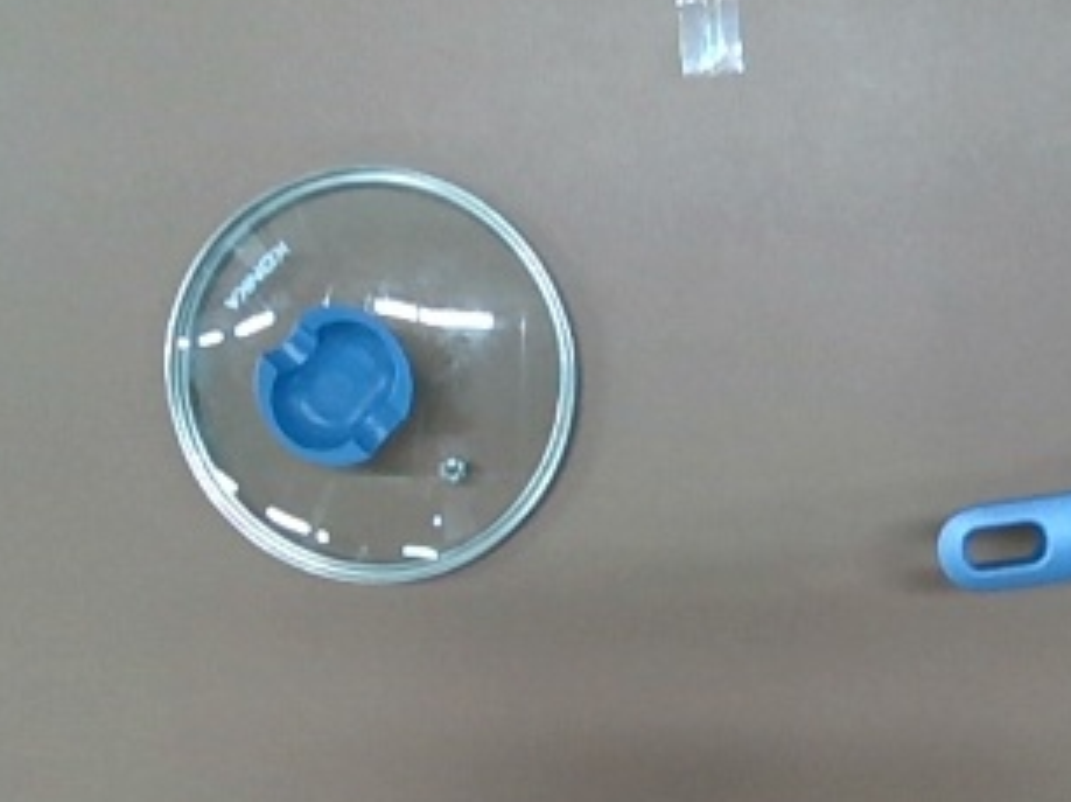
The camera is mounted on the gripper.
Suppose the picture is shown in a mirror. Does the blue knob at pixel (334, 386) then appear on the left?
no
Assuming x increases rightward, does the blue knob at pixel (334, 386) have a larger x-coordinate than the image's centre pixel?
no
